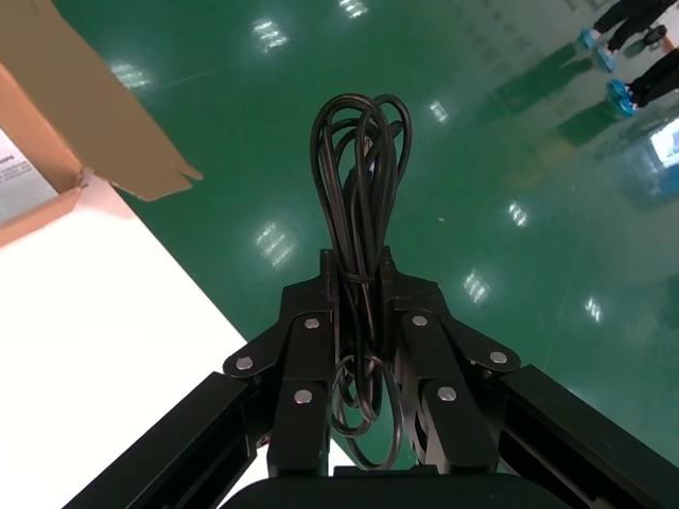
The 3D distance between point (97, 220) and point (9, 354) comes to 143 mm.
The 3D distance between point (9, 336) and point (208, 395) comes to 373 mm.
The 3D distance between point (76, 233) and point (94, 179) comes to 62 mm.
In this image, the depth of point (76, 233) is roughly 428 mm.
The estimated depth of point (9, 354) from the camera is 364 mm.
The nearer to the camera, of point (9, 336) and point (97, 220), is point (9, 336).
